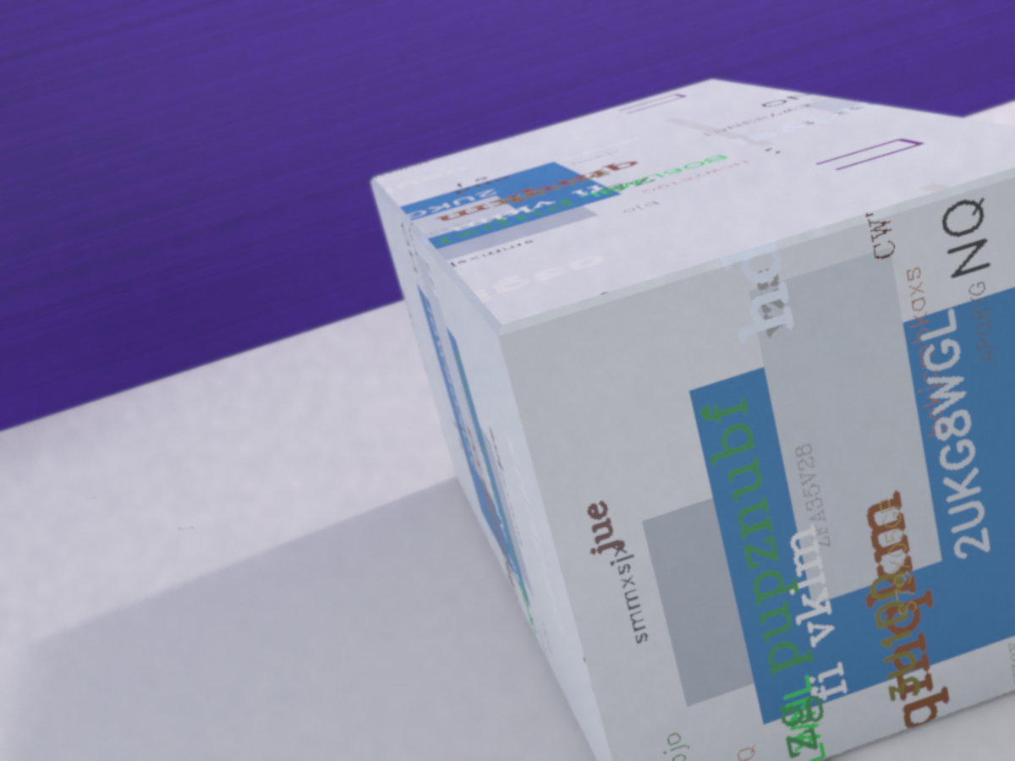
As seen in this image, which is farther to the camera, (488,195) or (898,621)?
(488,195)

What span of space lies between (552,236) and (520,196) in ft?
0.10

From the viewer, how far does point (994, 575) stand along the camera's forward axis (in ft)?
0.51

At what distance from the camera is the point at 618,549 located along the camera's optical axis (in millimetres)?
146

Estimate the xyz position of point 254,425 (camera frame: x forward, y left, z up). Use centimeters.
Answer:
(34.1, 6.5, -1.2)

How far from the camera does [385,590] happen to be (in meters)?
0.23

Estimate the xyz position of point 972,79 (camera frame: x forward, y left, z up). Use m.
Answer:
(0.622, -0.219, 0.141)

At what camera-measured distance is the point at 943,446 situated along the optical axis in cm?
15.1

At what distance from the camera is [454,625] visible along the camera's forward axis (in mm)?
215

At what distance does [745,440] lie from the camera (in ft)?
0.48

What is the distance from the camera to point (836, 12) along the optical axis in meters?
0.59

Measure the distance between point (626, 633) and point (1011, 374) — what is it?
53mm

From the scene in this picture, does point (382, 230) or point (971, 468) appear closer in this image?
point (971, 468)

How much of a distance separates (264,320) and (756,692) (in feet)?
1.39

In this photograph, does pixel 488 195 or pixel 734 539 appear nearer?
pixel 734 539

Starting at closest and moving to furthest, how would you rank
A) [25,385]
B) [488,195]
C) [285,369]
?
[488,195] → [285,369] → [25,385]

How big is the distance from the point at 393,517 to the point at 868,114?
4.82 inches

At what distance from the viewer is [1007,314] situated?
0.485 feet

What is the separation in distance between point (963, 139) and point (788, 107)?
53mm

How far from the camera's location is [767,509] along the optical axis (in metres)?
0.15

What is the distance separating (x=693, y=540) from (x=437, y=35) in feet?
1.42

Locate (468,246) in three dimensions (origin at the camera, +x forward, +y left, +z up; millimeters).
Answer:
(176, 5, 18)

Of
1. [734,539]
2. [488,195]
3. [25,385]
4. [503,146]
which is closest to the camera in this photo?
[734,539]
